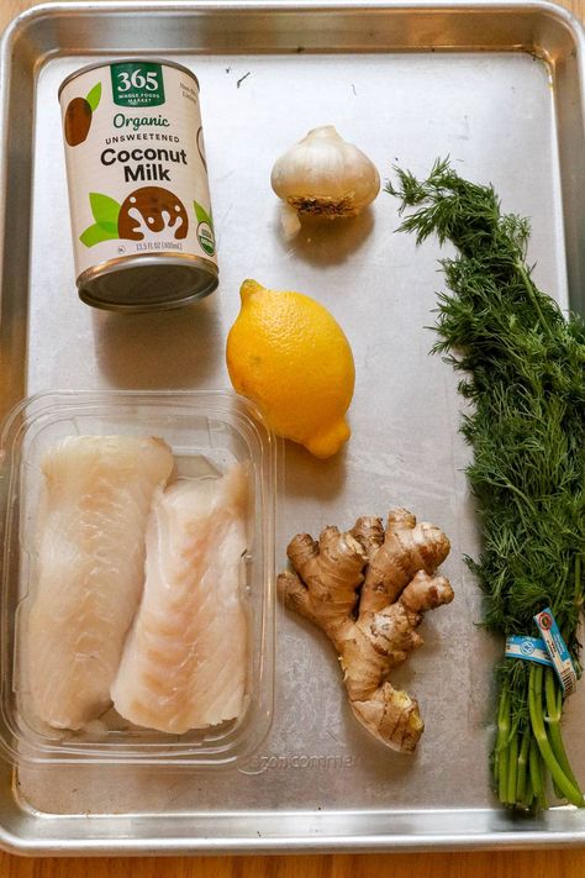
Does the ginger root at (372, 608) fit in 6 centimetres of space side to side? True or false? false
